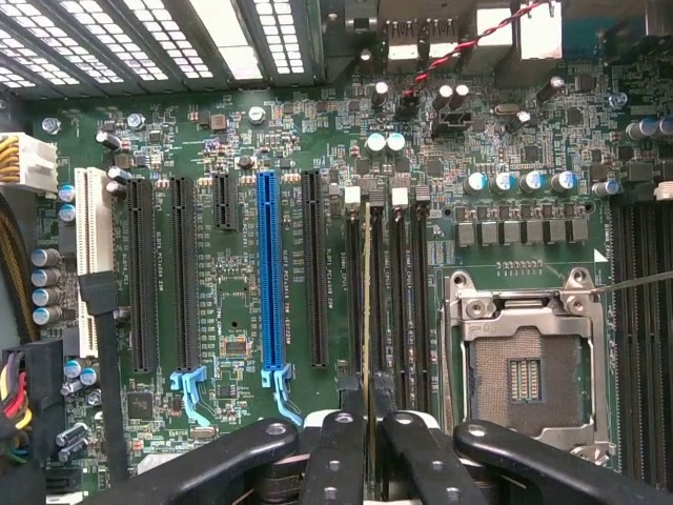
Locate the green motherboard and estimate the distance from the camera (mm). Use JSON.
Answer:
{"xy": [237, 264], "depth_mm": 198}

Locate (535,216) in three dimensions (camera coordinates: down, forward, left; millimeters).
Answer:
(-19, 194, -94)

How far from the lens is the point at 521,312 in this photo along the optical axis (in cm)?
19.0

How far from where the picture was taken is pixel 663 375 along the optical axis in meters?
0.192

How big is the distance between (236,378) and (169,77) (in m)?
0.141

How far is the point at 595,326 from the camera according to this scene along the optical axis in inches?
7.51

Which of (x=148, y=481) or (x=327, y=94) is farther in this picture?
(x=327, y=94)

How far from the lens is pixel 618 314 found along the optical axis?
192 millimetres

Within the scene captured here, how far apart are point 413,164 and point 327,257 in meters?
0.060

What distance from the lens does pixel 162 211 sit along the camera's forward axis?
0.199 m

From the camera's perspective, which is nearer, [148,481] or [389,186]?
[148,481]

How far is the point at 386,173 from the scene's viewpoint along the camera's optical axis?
196 millimetres

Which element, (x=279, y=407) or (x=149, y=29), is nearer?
(x=149, y=29)

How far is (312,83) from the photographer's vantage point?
19.6 centimetres

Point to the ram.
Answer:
(367, 317)

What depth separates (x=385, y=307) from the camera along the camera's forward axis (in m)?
0.193

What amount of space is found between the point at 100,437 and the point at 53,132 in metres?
0.150

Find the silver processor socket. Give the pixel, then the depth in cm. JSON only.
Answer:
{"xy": [525, 363], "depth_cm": 19.2}

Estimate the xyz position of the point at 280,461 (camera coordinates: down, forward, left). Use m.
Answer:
(0.046, 0.093, 0.012)

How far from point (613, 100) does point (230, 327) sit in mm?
211
